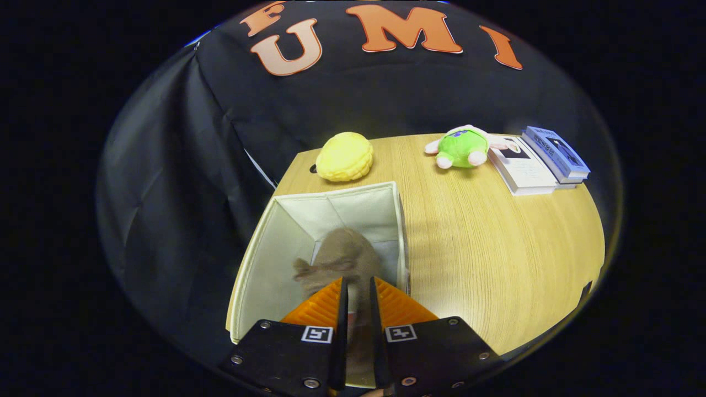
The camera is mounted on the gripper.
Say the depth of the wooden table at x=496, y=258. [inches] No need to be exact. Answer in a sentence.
The depth of the wooden table at x=496, y=258 is 10 in.

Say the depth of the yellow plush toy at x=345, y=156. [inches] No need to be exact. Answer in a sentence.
The depth of the yellow plush toy at x=345, y=156 is 17 in.

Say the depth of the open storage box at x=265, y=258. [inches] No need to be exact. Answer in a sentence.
The depth of the open storage box at x=265, y=258 is 9 in.

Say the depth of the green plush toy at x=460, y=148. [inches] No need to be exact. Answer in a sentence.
The depth of the green plush toy at x=460, y=148 is 14 in.

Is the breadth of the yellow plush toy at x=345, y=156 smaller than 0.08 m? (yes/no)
no

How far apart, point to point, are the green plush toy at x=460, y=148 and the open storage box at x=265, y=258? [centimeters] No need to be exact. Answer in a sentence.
A string stretched from the green plush toy at x=460, y=148 to the open storage box at x=265, y=258 would measure 45 cm.

